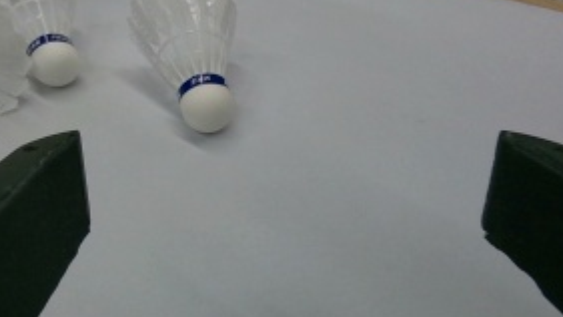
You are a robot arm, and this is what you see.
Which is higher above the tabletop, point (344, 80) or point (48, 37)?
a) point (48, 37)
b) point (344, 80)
a) point (48, 37)

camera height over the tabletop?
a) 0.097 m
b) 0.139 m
b) 0.139 m

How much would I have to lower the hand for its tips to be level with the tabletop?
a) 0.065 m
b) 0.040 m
a) 0.065 m

